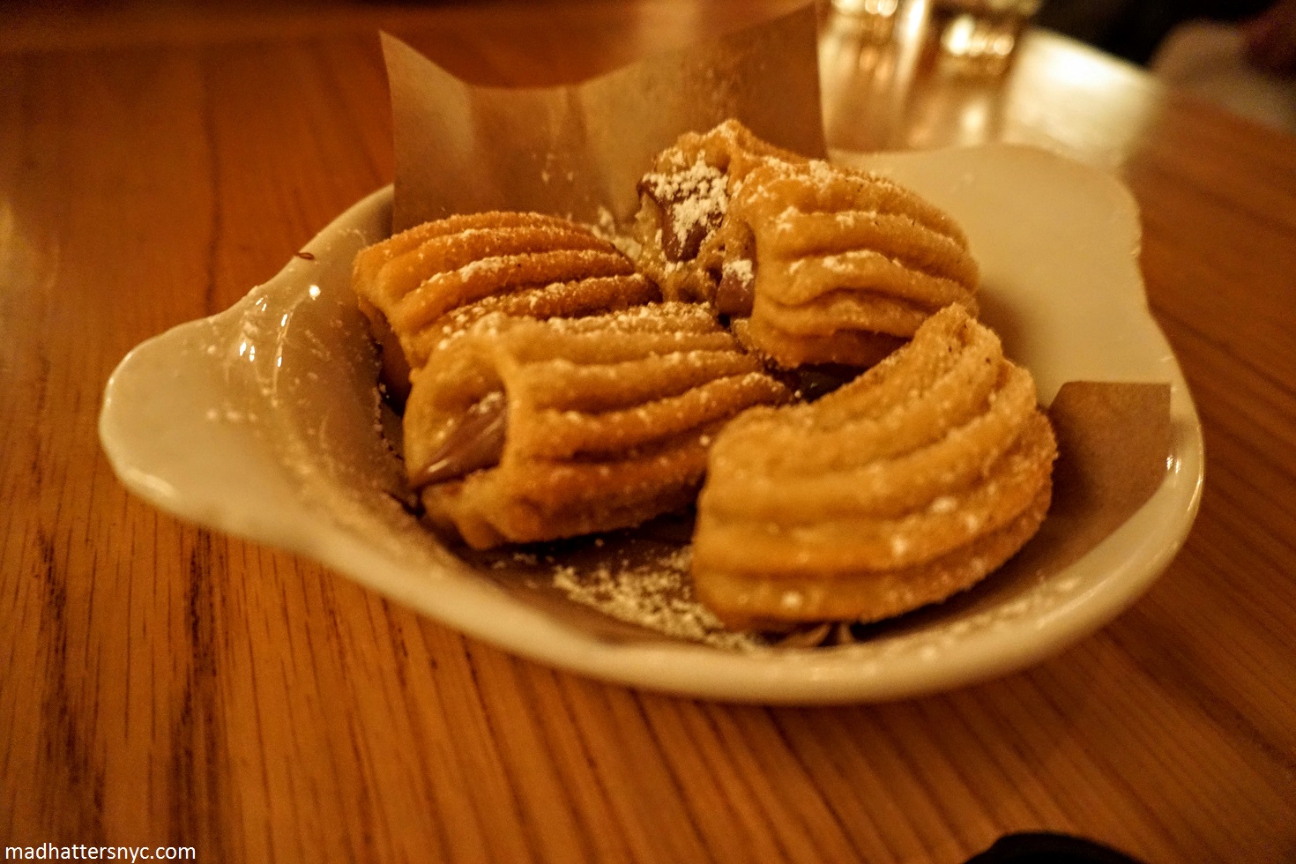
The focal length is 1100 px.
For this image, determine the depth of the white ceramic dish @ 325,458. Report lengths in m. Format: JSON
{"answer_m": 0.22}

